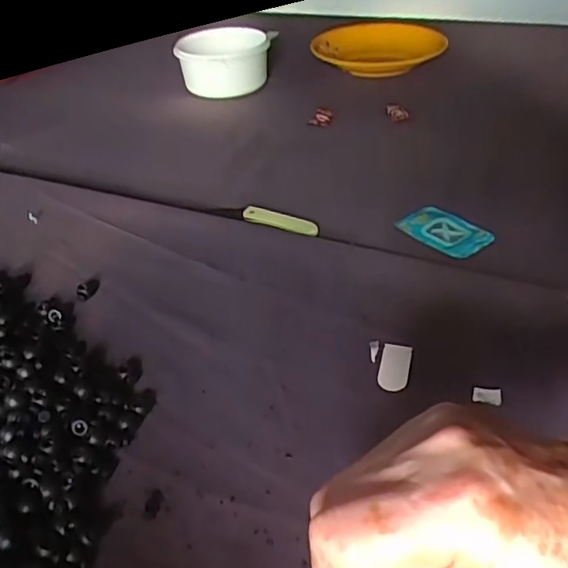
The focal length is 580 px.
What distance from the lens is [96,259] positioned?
0.596 metres

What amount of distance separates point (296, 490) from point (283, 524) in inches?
1.00

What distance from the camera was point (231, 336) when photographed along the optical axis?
0.507m

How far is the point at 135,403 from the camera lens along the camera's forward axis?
0.445m

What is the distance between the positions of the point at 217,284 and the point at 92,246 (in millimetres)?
157

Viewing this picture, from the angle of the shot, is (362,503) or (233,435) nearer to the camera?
(362,503)

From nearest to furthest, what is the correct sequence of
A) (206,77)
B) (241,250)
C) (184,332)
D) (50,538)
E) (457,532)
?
(457,532) → (50,538) → (184,332) → (241,250) → (206,77)

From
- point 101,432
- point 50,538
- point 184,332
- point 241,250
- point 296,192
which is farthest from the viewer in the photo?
point 296,192

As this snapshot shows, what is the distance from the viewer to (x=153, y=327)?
51.5 cm

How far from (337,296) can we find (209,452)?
198mm

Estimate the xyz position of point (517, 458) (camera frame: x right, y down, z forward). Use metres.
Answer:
(0.077, 0.057, 0.190)

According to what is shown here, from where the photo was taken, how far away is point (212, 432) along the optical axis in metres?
0.433

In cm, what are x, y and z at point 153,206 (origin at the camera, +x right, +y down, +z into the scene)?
(-15.0, -8.9, 66.4)

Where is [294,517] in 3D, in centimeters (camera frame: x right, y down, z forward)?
(0.7, 15.0, 37.2)

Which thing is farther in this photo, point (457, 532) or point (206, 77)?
point (206, 77)

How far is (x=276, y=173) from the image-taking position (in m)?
1.020

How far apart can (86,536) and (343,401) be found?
0.203 m

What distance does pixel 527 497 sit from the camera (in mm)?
178

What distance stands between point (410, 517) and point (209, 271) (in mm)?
427

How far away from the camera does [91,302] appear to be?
547 mm

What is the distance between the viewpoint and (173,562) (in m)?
0.356

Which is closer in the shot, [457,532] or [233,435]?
[457,532]

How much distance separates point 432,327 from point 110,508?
0.325 meters
